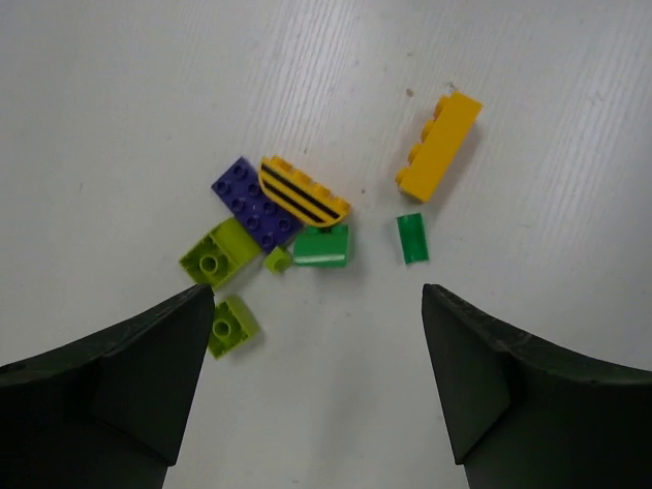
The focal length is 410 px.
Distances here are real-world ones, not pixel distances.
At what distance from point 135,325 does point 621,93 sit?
0.958ft

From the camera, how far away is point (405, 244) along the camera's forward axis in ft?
0.860

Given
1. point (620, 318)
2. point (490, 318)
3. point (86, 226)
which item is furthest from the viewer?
point (86, 226)

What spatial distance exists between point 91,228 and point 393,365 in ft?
0.814

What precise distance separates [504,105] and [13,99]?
14.21 inches

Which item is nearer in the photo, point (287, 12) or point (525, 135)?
point (525, 135)

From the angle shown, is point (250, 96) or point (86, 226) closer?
point (250, 96)

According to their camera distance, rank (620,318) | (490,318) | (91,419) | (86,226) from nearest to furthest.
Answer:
1. (91,419)
2. (490,318)
3. (620,318)
4. (86,226)

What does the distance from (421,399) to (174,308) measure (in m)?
0.212

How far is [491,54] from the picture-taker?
0.255 meters

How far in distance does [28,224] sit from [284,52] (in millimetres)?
241

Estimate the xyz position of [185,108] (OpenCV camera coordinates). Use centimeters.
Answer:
(-10.1, -9.8, 29.1)

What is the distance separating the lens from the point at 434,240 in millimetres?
268

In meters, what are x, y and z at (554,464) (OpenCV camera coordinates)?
(0.038, 0.037, 0.066)

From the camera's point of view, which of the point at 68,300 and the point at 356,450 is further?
the point at 68,300

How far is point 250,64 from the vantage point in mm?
281

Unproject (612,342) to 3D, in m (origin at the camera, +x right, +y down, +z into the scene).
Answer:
(0.183, 0.063, 0.254)

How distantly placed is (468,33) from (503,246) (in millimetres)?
138

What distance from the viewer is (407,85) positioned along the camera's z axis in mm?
265

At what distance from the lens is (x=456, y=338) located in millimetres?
109

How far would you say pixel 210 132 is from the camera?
0.950 ft

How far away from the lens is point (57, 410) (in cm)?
6.7

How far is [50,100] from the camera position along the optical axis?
0.309 metres
